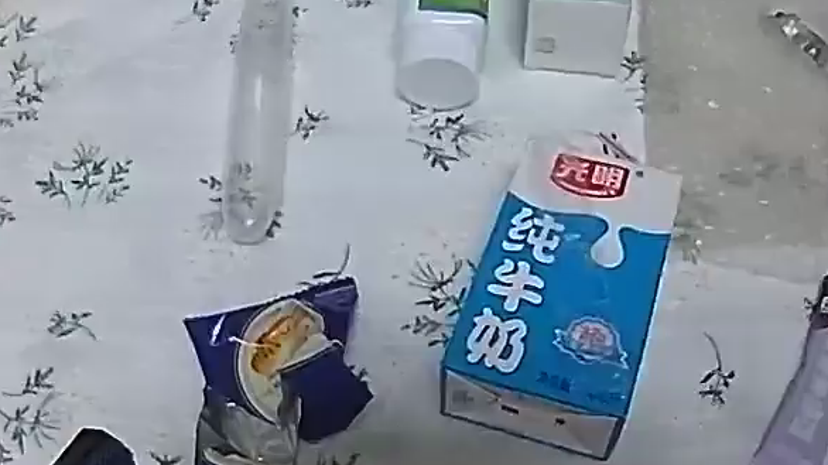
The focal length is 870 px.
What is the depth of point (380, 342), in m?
0.331
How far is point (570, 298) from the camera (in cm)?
30.0
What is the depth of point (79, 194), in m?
0.362
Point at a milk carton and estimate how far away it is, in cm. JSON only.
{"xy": [548, 342], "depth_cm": 28.8}
